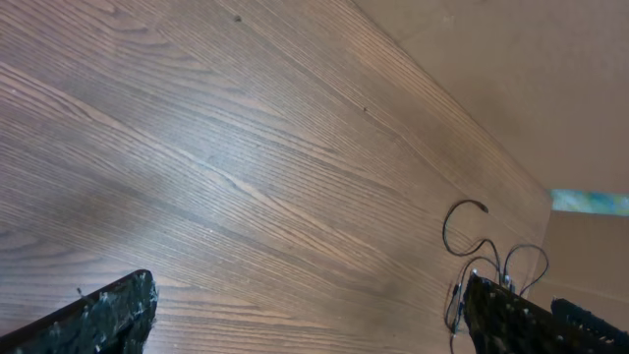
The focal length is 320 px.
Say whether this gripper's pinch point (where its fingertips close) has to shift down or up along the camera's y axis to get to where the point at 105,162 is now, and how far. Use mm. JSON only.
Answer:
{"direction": "up", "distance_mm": 52}

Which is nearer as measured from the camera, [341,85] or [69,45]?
[69,45]

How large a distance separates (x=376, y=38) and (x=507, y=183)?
0.53 meters

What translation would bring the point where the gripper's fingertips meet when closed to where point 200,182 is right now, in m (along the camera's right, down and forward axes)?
(-0.160, -0.027, 0.353)

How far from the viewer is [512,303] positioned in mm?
75

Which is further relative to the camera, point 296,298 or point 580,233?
point 580,233

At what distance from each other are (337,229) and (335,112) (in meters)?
0.21

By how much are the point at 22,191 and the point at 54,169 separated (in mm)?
37

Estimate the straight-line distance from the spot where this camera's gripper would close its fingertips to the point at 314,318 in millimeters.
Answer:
499

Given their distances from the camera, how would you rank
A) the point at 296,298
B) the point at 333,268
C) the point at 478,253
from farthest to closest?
the point at 478,253 → the point at 333,268 → the point at 296,298

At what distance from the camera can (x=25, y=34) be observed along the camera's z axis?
0.35 meters

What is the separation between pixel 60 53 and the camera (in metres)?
0.36

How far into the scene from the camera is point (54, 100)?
0.36 metres

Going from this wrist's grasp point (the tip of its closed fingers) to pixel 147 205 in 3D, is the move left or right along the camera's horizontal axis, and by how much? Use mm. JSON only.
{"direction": "left", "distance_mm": 218}

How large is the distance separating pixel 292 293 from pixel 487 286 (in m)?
0.48

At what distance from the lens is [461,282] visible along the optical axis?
29.56 inches

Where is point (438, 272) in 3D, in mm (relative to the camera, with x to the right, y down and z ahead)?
(274, 213, 709)

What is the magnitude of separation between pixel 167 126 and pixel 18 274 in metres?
0.23

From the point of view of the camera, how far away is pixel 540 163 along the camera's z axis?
82.0cm

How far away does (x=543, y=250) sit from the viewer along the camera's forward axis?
3.039 feet

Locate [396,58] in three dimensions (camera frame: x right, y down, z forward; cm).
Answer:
(15.9, -23.4, 62.7)

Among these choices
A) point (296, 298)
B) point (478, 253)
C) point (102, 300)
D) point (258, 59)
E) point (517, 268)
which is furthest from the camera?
point (517, 268)

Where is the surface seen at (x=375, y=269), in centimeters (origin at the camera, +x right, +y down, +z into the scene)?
(11.6, 17.8, 61.5)

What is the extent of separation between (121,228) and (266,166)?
211 millimetres

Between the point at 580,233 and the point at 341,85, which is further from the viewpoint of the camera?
the point at 580,233

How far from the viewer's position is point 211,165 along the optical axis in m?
0.45

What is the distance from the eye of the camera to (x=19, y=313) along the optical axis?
35.4cm
